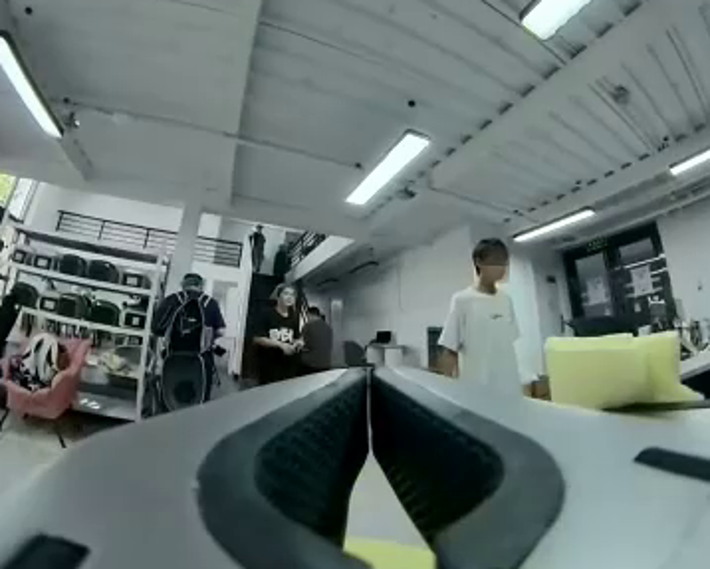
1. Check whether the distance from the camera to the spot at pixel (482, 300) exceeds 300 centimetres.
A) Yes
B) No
B)
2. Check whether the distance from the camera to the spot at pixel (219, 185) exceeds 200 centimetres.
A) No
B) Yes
B)
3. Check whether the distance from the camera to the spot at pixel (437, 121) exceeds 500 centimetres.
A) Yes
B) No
B)
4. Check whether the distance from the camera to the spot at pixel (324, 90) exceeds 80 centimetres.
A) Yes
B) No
A)
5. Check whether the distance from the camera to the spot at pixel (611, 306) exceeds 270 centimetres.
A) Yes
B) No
A)
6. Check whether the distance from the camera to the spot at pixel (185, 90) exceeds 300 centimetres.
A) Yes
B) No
B)
